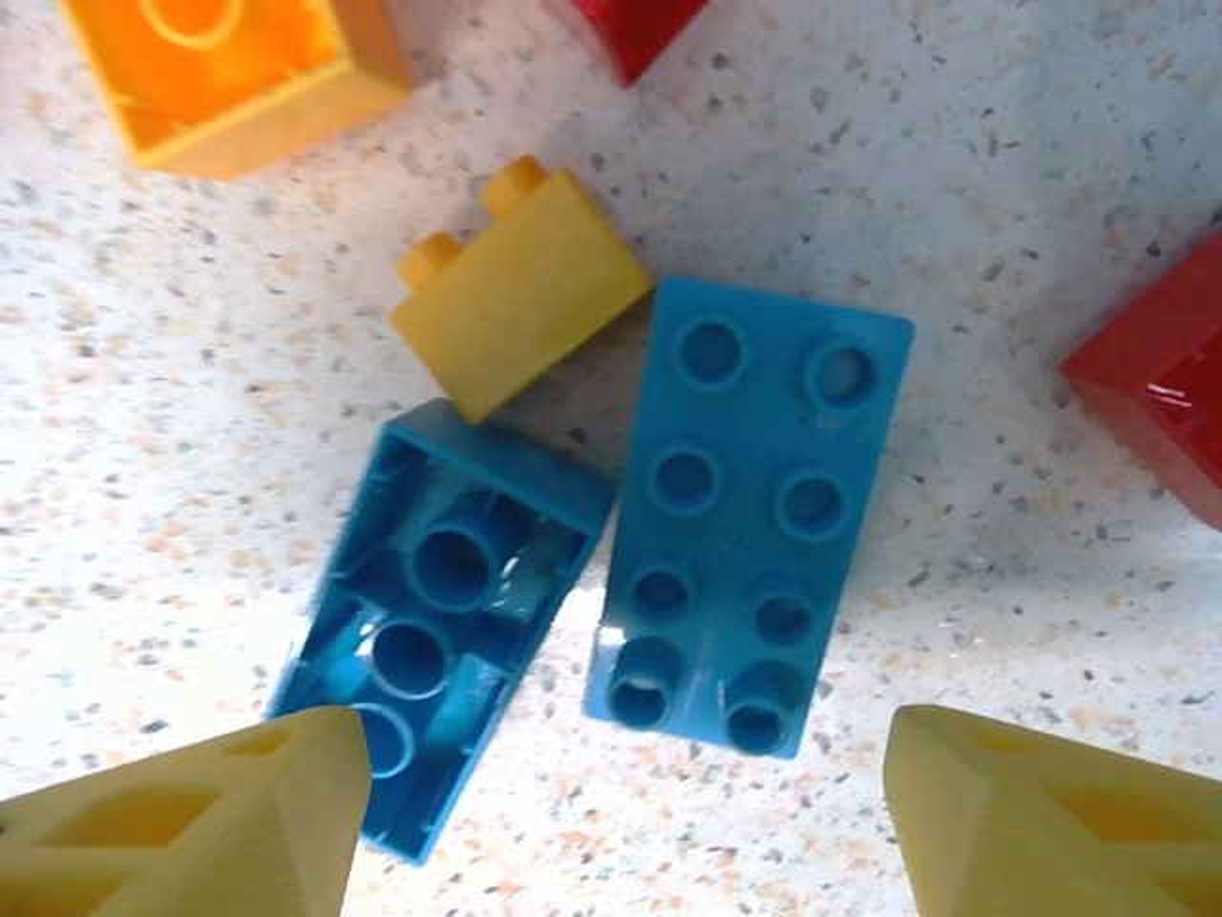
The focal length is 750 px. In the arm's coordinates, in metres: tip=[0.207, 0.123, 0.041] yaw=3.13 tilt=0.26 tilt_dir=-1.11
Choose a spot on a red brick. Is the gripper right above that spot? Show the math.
Red brick: pixel (1165, 383)
Spot straight below the gripper: (633, 699)
Offset right in the picture ≈ 0.065 m
Offset up in the picture ≈ 0.043 m
Picture right, in the arm's axes = (cos(yaw), sin(yaw)) = (cos(3.13), sin(3.13)) = (-1.000, 0.012)
Picture up, in the arm's axes = (-sin(yaw), cos(yaw)) = (-0.012, -1.000)
Move = offset right · picture right + offset up · picture up = 0.065 · (-1.000, 0.012) + 0.043 · (-0.012, -1.000) = (-0.066, -0.042) m
New position = tip + move = (0.207, 0.123) + (-0.066, -0.042) = (0.141, 0.081) m
Distance to move = √((-0.066)² + (-0.042)²) = 0.078 m
Lined up (within 0.02 m)? 0.078 ≥ 0.02, so no
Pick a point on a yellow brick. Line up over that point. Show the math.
Yellow brick: pixel (520, 287)
Spot straight below the gripper: (633, 699)
Offset right in the picture ≈ -0.015 m
Offset up in the picture ≈ 0.056 m
Picture right, in the arm's axes = (cos(yaw), sin(yaw)) = (cos(3.13), sin(3.13)) = (-1.000, 0.012)
Picture up, in the arm's axes = (-sin(yaw), cos(yaw)) = (-0.012, -1.000)
Move = offset right · picture right + offset up · picture up = -0.015 · (-1.000, 0.012) + 0.056 · (-0.012, -1.000) = (0.014, -0.056) m
New position = tip + move = (0.207, 0.123) + (0.014, -0.056) = (0.221, 0.067) m
Distance to move = √(0.014² + (-0.056)²) = 0.058 m
Lined up before the move (within 0.02 m)? 0.058 ≥ 0.02, so no
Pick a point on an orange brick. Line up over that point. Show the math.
Orange brick: pixel (230, 67)
Spot straight below the gripper: (633, 699)
Offset right in the picture ≈ -0.051 m
Offset up in the picture ≈ 0.083 m
Picture right, in the arm's axes = (cos(yaw), sin(yaw)) = (cos(3.13), sin(3.13)) = (-1.000, 0.012)
Picture up, in the arm's axes = (-sin(yaw), cos(yaw)) = (-0.012, -1.000)
Move = offset right · picture right + offset up · picture up = -0.051 · (-1.000, 0.012) + 0.083 · (-0.012, -1.000) = (0.050, -0.084) m
New position = tip + move = (0.207, 0.123) + (0.050, -0.084) = (0.257, 0.039) m
Distance to move = √(0.050² + (-0.084)²) = 0.098 m
Lined up before the move (within 0.02 m)? 0.098 ≥ 0.02, so no
